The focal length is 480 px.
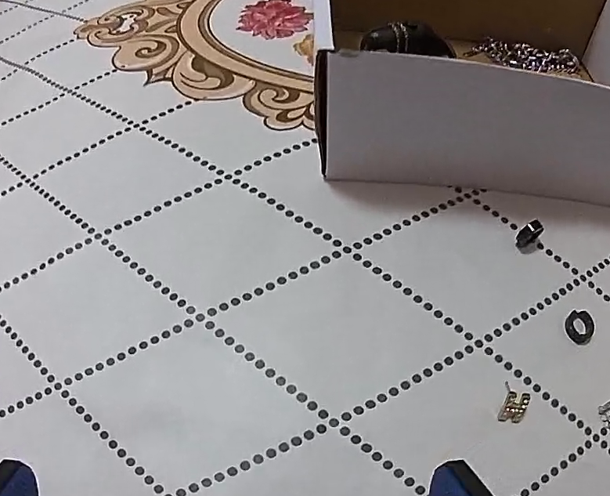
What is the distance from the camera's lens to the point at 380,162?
0.20 m

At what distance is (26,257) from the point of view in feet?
0.64

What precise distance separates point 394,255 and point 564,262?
3.13 inches

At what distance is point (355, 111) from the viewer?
172mm

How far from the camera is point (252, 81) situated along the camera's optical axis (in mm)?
246

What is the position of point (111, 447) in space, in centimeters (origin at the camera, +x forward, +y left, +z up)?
(15.2, 6.9, -7.1)

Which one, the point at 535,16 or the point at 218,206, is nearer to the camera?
the point at 218,206

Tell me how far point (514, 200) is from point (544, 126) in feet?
0.15

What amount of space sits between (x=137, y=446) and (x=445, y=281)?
13.3 cm

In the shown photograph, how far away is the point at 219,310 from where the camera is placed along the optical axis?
0.18 metres

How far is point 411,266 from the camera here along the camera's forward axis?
0.621ft

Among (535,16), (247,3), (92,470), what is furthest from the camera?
(247,3)

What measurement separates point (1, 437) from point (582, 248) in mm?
262

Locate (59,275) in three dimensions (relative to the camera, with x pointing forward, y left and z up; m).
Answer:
(0.188, 0.105, -0.010)

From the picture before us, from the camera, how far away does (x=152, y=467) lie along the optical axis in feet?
0.49

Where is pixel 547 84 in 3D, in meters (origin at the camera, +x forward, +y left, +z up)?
(0.150, -0.088, 0.060)

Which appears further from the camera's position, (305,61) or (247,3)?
(247,3)

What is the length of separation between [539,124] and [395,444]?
0.430 ft

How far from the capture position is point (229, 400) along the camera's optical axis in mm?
163

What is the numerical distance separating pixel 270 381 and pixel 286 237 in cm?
6.0

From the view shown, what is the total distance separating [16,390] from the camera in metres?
0.16

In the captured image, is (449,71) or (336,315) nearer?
(449,71)

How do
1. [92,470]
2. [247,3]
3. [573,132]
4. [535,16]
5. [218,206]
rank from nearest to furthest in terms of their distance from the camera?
[92,470] → [573,132] → [218,206] → [535,16] → [247,3]
